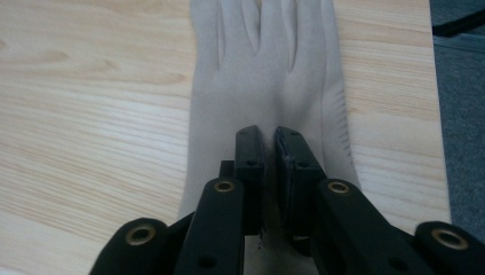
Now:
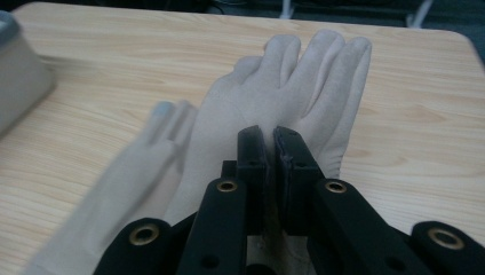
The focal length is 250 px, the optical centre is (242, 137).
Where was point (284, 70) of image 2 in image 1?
moved
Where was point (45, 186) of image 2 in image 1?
out of view
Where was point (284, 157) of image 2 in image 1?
on the gripper
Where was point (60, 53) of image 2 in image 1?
out of view
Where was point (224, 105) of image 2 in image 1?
moved
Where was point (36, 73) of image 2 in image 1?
out of view
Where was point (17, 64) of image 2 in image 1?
out of view
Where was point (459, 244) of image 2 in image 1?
on the gripper
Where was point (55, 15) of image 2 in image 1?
out of view
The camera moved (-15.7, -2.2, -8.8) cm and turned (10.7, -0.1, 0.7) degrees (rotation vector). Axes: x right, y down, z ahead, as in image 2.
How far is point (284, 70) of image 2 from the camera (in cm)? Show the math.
Match in image 1: it moved, so can't triangulate
Depth by eye ≈ 12.1 cm
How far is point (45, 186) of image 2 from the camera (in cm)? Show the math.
Match in image 1: out of view, so can't triangulate
Depth by eye ≈ 24.0 cm
